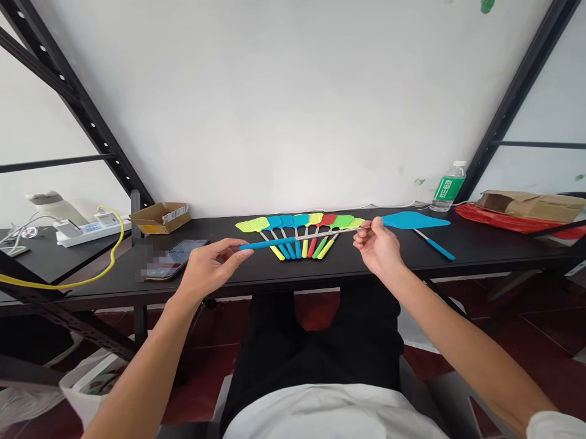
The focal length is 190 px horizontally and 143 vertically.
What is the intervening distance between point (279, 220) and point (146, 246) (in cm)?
38.3

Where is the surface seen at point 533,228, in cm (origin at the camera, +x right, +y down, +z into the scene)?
(66.8, 3.2, 48.2)

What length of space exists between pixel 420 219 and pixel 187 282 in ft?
1.348

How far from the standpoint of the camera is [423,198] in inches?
28.35

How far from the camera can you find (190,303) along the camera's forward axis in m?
0.279

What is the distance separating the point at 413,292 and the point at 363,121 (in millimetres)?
628

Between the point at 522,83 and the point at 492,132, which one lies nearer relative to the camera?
the point at 522,83

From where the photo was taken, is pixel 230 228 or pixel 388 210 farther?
pixel 388 210

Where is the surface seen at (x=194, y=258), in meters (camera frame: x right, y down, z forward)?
(-0.141, 0.074, 0.295)

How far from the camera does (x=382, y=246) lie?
311mm

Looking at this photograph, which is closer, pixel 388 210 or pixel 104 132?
pixel 104 132

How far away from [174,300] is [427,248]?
1.806 ft

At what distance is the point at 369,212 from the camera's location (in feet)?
2.411

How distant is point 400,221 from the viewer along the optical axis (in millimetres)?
349

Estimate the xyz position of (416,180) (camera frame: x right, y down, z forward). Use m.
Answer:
(0.469, -0.194, 0.697)

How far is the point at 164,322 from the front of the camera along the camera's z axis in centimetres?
26.8

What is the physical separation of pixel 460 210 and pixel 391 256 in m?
0.571

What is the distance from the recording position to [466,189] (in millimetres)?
676

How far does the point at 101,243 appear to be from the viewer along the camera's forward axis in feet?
1.968

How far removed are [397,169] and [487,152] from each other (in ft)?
0.922

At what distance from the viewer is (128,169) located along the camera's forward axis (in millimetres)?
638
